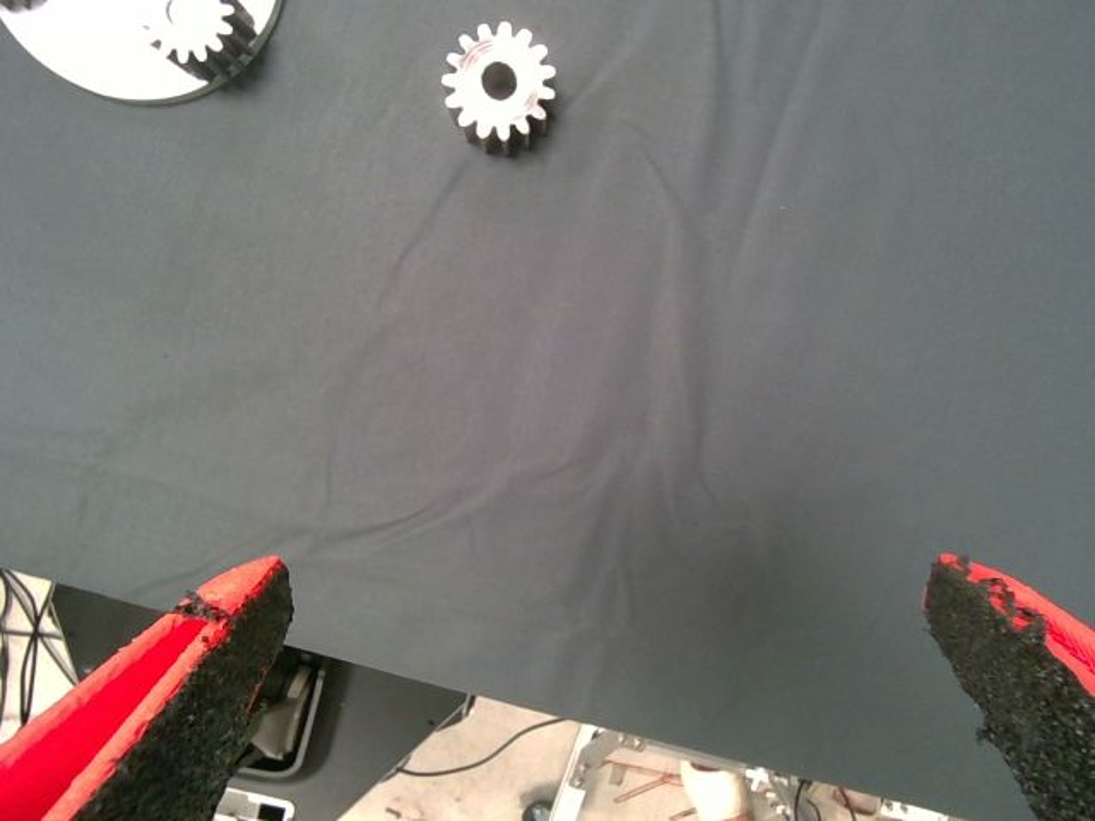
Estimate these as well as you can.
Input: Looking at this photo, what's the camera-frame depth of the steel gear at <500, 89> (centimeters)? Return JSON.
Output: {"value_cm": 31}
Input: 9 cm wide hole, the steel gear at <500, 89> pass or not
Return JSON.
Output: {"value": true}
